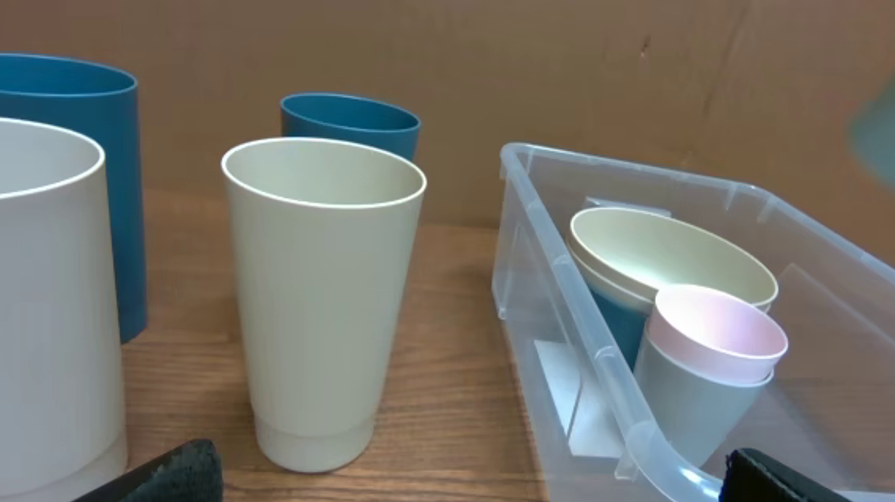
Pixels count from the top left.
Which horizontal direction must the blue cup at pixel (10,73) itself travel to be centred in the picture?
right
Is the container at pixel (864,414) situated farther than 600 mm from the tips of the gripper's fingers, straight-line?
no
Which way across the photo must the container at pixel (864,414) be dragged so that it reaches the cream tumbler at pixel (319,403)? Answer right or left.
left
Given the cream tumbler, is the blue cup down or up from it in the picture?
up
